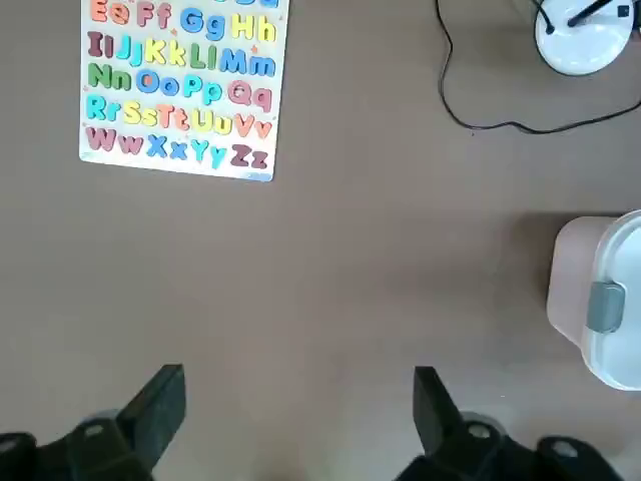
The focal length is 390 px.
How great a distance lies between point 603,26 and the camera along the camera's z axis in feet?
1.861

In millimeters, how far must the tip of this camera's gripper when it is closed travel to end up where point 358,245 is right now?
480

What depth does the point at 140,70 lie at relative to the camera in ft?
1.885

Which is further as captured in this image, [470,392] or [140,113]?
[470,392]

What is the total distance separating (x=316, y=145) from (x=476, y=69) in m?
0.266

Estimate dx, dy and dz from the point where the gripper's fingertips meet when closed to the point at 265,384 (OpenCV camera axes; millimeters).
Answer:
(-89, 188, 514)

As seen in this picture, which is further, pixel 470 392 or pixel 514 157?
pixel 470 392

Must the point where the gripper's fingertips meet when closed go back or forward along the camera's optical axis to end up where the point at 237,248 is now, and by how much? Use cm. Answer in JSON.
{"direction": "forward", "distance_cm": 47.0}

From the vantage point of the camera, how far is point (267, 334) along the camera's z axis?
0.654 m

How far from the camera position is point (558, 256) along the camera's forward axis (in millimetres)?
602

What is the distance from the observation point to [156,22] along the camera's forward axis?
1.848 feet

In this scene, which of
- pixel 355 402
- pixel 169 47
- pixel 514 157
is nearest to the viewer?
pixel 169 47

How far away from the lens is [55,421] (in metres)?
0.677

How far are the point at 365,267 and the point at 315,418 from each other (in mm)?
286

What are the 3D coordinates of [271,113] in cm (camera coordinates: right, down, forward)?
(-7.6, -20.0, 58.8)

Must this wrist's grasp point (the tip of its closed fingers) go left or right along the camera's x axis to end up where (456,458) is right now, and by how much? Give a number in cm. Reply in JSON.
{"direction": "right", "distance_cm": 3.8}

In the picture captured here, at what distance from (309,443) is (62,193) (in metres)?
0.589

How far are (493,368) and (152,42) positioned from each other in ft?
2.483

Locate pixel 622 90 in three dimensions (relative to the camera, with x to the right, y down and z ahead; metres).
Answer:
(0.461, -0.239, 0.592)

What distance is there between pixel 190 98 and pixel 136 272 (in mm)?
288

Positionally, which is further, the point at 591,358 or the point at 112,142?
the point at 112,142

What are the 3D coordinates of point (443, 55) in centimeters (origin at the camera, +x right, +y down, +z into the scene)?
(18.2, -28.6, 57.9)

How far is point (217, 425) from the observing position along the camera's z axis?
683 mm

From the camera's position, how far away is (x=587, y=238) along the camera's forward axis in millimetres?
533

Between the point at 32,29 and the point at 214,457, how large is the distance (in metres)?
0.745

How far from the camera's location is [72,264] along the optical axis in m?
0.627

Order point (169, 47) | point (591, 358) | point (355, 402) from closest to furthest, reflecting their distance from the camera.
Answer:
1. point (591, 358)
2. point (169, 47)
3. point (355, 402)
